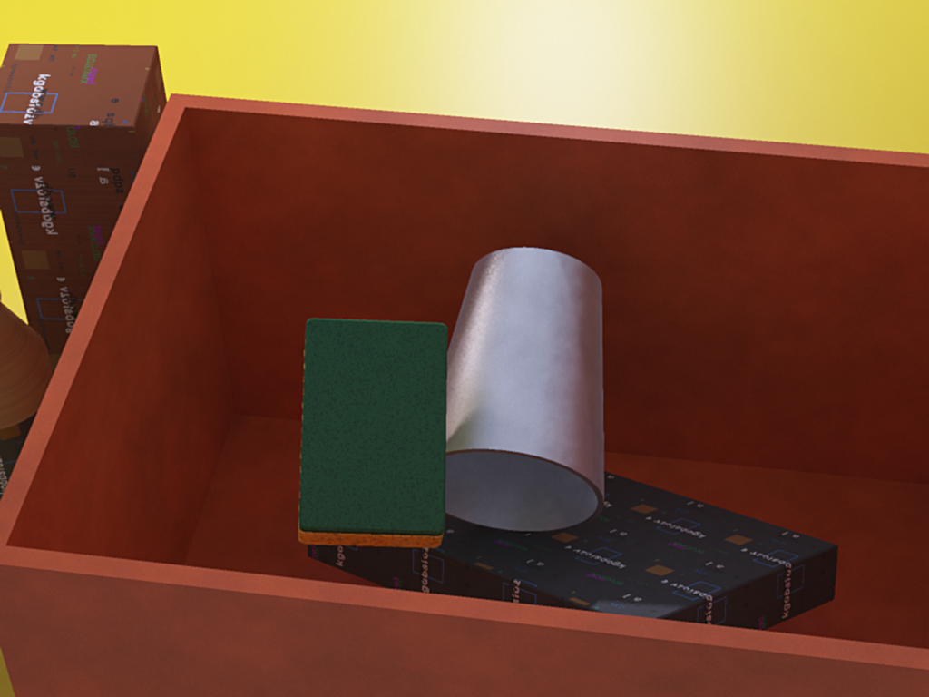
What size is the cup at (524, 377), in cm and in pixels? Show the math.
Physical size ≈ 13.4 cm
Edge pixels: (524, 248), (524, 533)
Size in pixels = 533 - 248 = 285 px
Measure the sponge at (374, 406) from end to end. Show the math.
Physical size ≈ 9.9 cm
Edge pixels: (371, 546), (377, 321)
Size in pixels = √((377 - 371)² + (546 - 321)²) = 225 px
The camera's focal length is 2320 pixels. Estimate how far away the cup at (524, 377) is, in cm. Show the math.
Depth = focal length · physical size / size in pixels = 2320 · 13.4 / 285 = 109.1 cm
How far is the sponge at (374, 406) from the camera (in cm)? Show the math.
Depth = focal length · physical size / size in pixels = 2320 · 9.9 / 225 = 102.1 cm
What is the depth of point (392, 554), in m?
1.090
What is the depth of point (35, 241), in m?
1.186
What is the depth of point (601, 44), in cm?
150.7
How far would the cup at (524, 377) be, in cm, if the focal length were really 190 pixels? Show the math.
Depth = focal length · physical size / size in pixels = 190 · 13.4 / 285 = 8.9 cm
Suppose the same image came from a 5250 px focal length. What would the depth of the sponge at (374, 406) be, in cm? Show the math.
Depth = focal length · physical size / size in pixels = 5250 · 9.9 / 225 = 231.0 cm
